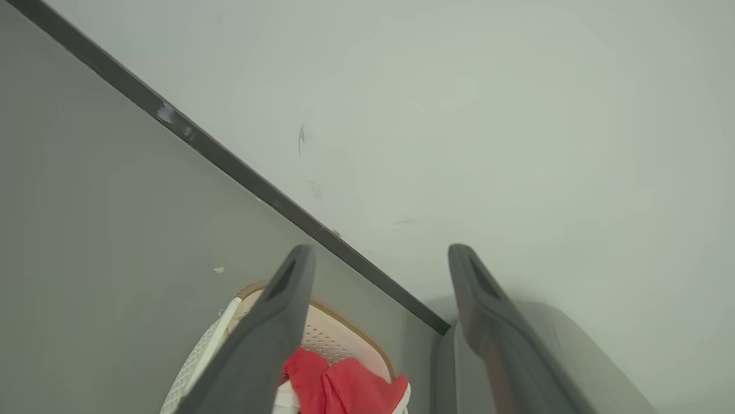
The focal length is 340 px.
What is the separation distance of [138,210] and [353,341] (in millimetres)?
371

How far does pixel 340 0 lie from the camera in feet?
1.479

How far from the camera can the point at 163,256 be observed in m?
0.504

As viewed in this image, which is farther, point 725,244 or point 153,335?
point 725,244

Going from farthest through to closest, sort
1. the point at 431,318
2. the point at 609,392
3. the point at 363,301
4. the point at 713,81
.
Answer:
the point at 431,318 > the point at 363,301 > the point at 609,392 > the point at 713,81

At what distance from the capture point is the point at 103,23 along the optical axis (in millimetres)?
530

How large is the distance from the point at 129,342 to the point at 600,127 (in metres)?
0.709

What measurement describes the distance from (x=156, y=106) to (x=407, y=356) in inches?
27.84

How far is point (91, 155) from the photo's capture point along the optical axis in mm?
500

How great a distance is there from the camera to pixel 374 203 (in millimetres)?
667

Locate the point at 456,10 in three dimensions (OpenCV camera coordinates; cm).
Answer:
(11.7, -25.6, 43.2)

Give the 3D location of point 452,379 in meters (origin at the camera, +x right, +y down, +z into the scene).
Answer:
(0.179, 0.361, 0.696)

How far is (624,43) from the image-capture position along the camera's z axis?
0.413 meters

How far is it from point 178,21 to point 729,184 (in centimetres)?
90.1

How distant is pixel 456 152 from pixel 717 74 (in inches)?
14.45

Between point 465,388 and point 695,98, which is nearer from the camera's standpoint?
point 695,98

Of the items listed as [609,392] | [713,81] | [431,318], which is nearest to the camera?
[713,81]

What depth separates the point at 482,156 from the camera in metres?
0.558

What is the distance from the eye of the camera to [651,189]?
1.739 feet

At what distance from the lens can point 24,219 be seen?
16.08 inches

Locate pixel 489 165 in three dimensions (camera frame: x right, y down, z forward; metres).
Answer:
(0.209, -0.070, 0.565)

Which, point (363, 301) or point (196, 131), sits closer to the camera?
point (196, 131)

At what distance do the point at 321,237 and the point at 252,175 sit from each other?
0.635ft
